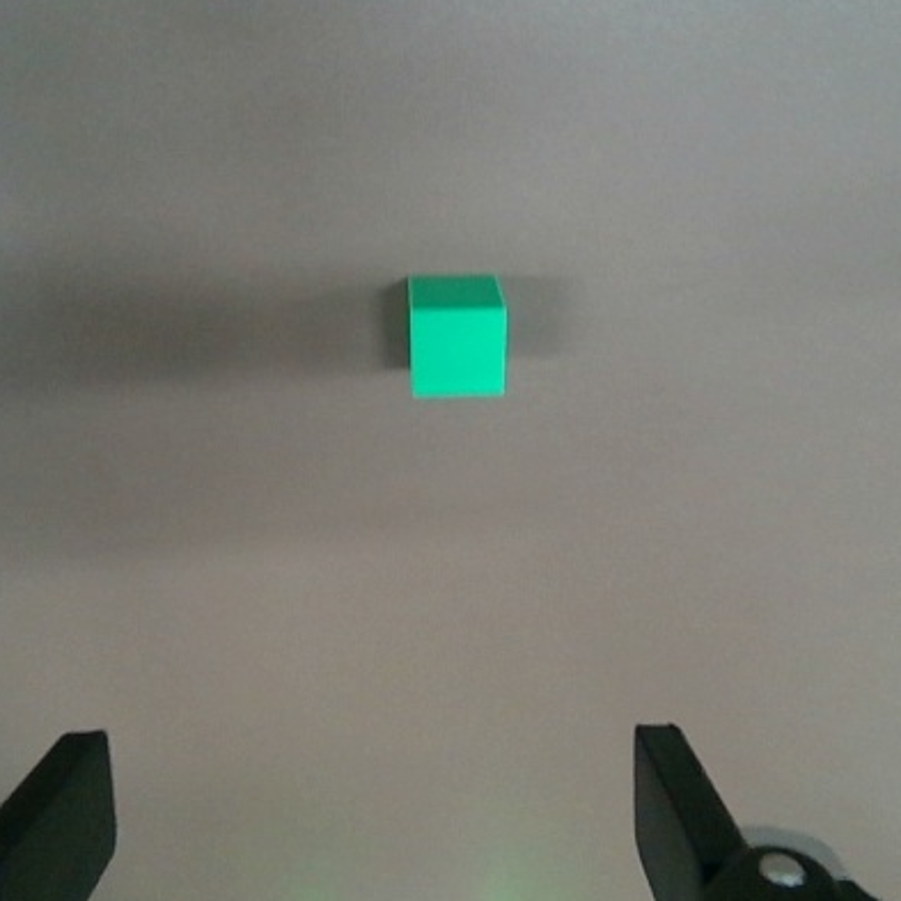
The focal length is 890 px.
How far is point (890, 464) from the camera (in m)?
0.404
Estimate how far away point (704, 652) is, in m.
0.459
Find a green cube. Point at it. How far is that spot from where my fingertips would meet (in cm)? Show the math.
Where the fingertips would meet: at (376, 741), depth ≈ 16.4 cm
Green cube: at (457, 310), depth ≈ 31.9 cm
Forward = object depth - fingertip depth = 31.9 - 16.4 = 15.5 cm
Right of the fingertips ≈ 1.9 cm
Down from the fingertips ≈ -9.8 cm
Distance = sqrt(forward^2 + right^2 + down^2) = sqrt(15.5^2 + 1.9^2 + (-9.8)^2) = 18.4 cm
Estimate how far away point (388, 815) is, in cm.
51.5
